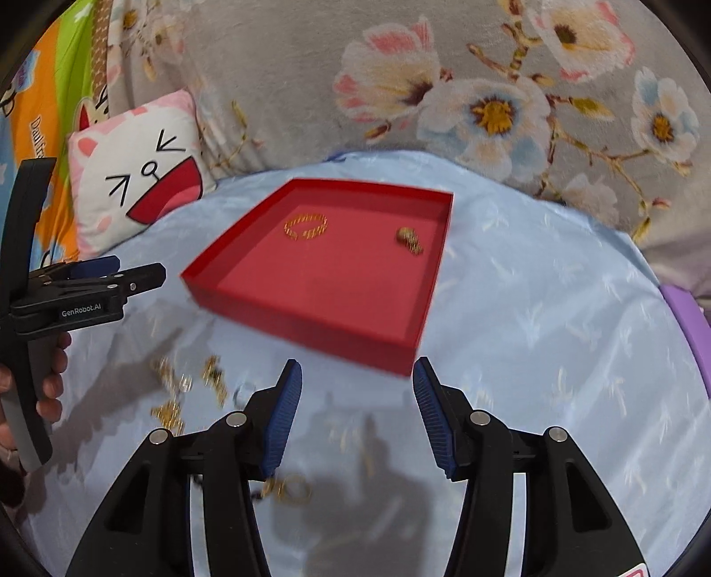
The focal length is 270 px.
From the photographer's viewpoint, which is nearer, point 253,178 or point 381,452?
point 381,452

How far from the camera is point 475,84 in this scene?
0.278 metres

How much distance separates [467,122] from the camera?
0.335m

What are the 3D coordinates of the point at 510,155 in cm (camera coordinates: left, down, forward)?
(-24.6, -22.9, 34.7)

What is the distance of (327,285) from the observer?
0.949 ft

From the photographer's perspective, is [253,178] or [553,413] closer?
[553,413]

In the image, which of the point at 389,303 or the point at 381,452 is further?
the point at 389,303

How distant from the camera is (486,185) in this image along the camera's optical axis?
364mm

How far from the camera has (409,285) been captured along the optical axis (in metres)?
0.281

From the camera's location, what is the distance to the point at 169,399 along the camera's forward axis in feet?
0.623

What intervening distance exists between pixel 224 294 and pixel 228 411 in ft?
0.332

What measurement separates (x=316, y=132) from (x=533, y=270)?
1.416ft

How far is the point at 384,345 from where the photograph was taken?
0.607 ft

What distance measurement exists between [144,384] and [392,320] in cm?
25.1

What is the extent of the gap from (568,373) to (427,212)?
0.265m

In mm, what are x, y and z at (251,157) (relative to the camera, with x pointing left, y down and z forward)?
(232, -312, 519)

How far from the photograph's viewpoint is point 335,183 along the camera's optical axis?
1.228ft
